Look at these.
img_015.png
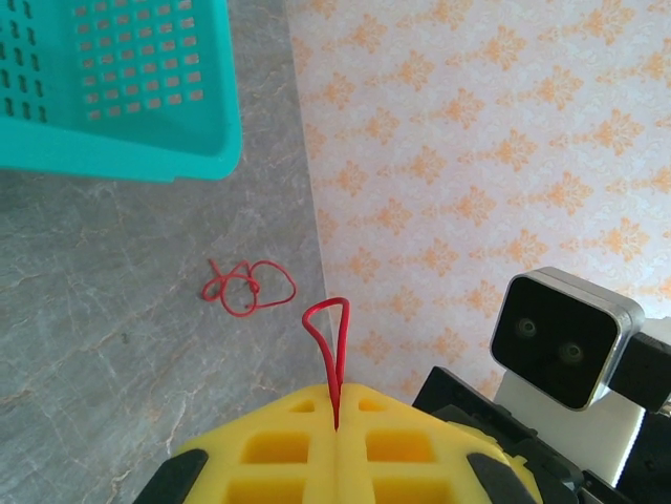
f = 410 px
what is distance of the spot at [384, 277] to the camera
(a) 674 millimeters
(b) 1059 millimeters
a
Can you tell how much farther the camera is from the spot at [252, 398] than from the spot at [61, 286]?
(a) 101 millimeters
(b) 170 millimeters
b
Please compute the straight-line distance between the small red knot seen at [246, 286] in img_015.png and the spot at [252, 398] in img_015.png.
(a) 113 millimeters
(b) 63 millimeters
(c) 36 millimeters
a
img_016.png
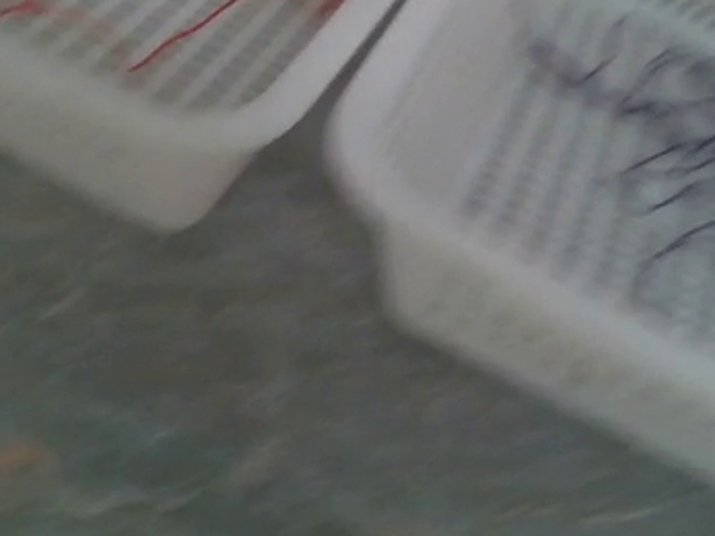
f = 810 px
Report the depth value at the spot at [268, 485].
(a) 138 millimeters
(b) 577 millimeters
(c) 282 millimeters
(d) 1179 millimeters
c
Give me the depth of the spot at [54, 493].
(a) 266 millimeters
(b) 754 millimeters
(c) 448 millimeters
a
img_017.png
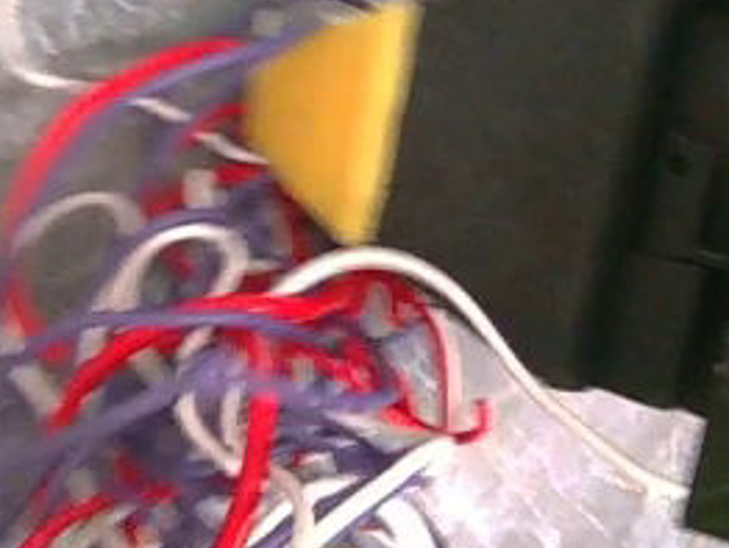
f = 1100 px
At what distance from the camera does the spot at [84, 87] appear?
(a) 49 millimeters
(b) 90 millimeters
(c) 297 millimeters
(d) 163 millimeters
d
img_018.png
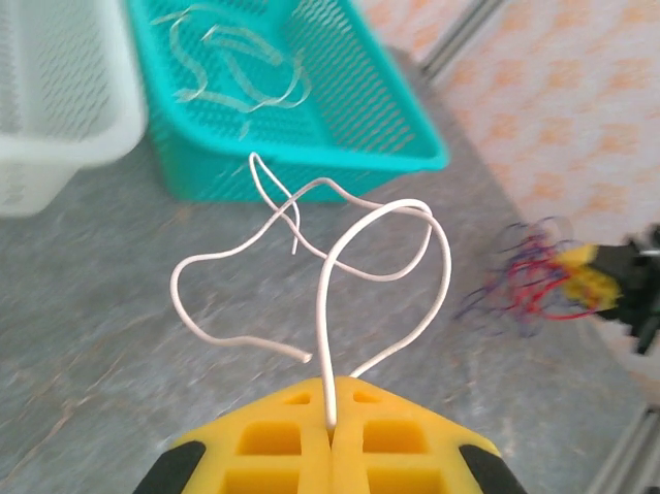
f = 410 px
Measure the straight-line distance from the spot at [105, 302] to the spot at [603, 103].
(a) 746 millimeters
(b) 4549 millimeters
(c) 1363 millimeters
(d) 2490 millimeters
a
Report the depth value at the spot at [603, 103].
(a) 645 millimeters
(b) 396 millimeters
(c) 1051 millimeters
a
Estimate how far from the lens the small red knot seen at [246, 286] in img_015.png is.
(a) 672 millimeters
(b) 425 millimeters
b
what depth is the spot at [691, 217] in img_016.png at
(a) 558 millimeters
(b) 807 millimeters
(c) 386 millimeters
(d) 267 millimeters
c
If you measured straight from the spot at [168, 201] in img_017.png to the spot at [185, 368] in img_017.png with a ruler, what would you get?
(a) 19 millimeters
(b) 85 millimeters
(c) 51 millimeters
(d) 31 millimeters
d
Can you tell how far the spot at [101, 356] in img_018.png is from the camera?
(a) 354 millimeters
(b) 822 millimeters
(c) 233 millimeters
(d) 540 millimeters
c
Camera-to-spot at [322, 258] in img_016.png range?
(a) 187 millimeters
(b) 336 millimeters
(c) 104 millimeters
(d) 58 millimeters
b
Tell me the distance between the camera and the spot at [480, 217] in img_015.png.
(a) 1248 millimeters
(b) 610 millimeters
b
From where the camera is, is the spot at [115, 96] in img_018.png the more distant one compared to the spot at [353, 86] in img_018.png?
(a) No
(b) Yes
a
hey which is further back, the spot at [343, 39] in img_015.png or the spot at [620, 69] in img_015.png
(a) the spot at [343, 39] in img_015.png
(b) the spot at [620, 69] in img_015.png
a
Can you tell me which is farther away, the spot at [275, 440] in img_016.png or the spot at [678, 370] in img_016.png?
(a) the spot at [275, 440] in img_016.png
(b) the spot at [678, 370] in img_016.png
a
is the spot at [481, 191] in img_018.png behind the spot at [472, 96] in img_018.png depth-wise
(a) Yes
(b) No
b
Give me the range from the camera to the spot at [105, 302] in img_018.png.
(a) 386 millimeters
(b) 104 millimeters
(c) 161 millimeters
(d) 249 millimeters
d
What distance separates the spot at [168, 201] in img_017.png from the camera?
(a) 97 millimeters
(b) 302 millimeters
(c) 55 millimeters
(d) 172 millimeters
d
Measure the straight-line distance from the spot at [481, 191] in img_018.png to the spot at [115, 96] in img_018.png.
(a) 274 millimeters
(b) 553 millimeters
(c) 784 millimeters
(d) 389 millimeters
b
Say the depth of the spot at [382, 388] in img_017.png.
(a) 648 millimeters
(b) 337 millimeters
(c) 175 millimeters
c
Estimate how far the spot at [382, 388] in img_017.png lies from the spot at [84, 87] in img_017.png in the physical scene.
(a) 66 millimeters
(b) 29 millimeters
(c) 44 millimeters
a
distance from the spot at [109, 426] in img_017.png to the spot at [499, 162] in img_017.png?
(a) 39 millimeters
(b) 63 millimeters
b
